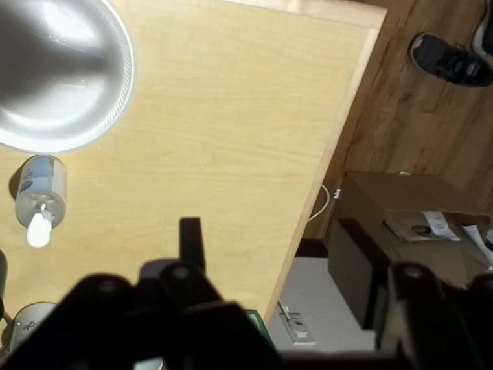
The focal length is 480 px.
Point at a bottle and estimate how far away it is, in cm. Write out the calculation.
Pixel: (40, 182)
Edge pixels: (15, 201), (65, 201)
Apparent size = 65 - 15 = 50 px
True size ≈ 5.5 cm
Distance from the camera = focal length · true size / apparent size = 480 · 5.5 / 50 = 52.8 cm
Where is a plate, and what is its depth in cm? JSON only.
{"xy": [37, 63], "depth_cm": 56.4}
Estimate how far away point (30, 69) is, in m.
0.57
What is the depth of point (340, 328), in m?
1.52
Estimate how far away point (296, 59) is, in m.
0.63
